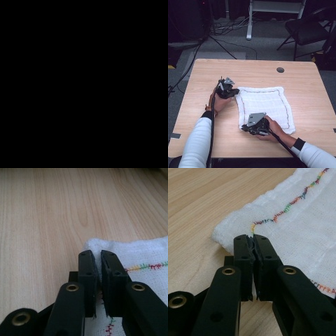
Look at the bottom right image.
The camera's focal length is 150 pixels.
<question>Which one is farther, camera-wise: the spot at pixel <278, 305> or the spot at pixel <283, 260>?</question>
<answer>the spot at pixel <283, 260></answer>
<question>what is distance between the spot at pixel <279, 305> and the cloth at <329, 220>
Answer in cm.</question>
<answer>13 centimeters</answer>
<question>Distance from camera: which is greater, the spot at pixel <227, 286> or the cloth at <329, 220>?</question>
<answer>the cloth at <329, 220></answer>
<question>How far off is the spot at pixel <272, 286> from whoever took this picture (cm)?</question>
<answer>9 centimeters</answer>
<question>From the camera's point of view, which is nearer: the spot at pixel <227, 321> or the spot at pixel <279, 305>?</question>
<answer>the spot at pixel <227, 321></answer>
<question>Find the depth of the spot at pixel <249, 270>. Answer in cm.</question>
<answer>8 centimeters</answer>
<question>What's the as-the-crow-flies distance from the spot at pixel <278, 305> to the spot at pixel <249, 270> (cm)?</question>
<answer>2 centimeters</answer>
